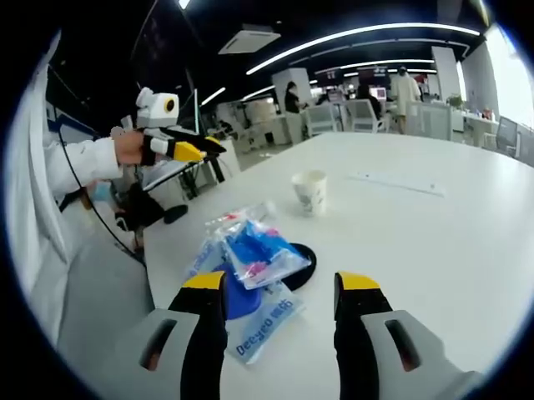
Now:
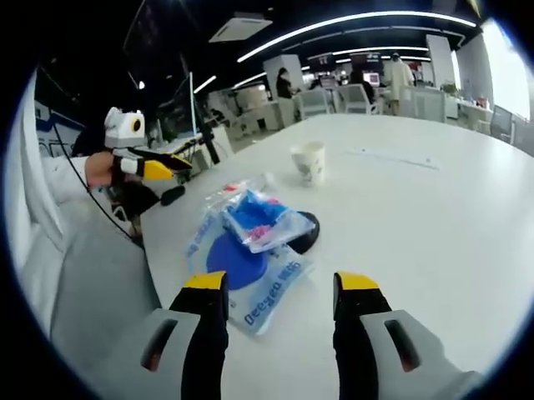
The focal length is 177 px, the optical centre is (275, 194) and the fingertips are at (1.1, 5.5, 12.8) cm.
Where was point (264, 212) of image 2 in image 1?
[260, 248]
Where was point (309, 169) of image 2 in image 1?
[309, 200]
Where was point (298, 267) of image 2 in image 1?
[290, 306]
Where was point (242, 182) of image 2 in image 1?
[242, 211]
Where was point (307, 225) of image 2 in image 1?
[303, 263]
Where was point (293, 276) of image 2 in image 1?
[284, 314]
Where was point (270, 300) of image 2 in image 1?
[261, 335]
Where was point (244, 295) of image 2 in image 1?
[238, 326]
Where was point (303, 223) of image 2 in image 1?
[298, 262]
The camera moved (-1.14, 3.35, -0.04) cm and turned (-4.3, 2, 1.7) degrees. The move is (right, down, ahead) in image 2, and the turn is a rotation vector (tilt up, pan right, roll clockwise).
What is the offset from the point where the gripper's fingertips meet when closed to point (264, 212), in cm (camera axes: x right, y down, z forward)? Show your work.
In image 1: (260, 248)
Lens distortion: too large to triangulate
Depth by eye ≈ 24.7 cm
Right of the camera ≈ -1.7 cm
Down from the camera ≈ 2.4 cm
Offset = (right, down, depth) - fingertips = (-1.7, 2.4, 24.7) - (1.1, 5.5, 12.8) = (-2.8, -3.1, 11.9) cm
Between the fingers? no
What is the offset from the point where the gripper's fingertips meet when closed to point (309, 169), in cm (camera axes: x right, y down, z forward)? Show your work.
In image 1: (309, 200)
Lens distortion: small
Without the rotation = (309, 200) rotated by (4.3, -2, -1.7) degrees = (303, 186)
Parallax in y = 186 - 169 = 17 px
Pixels from centre = 186 - 194 = -8 px
Depth = (focal length × move down - pixels from centre × move ahead) / parallax = (177 × 3.35 - (-8) × (-0.04)) / 17 = (592.95 - 0.32) / 17 = 592.63 / 17 = 34.9 cm
Right of the camera ≈ 6.7 cm
Down from the camera ≈ -5.1 cm
Offset = (right, down, depth) - fingertips = (6.7, -5.1, 34.9) - (1.1, 5.5, 12.8) = (5.6, -10.6, 22.1) cm
Between the fingers? no
